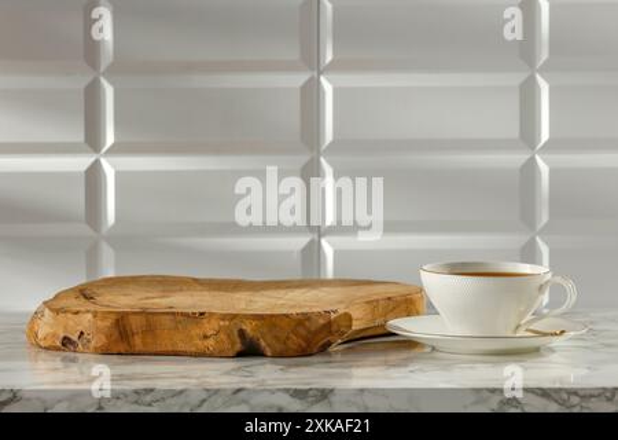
Tell me how long the white saucer is, end to end. Roughly is fine. Say it as you would aloud.
Answer:
fifteen centimetres
How long is the wooden slab, measured along its longest visible side? Roughly is fine. Say it as you would aloud.
Answer:
thirty centimetres
How long is the white coffee cup at its longest point? Roughly is fine. Say it as you would aloud.
Answer:
eleven centimetres
How long is the coffee cup handle in actual size? Roughly is fine. Say it as you would aloud.
Answer:
six centimetres
How broad is the coffee cup handle? Roughly is fine. Say it as you would aloud.
Answer:
three centimetres
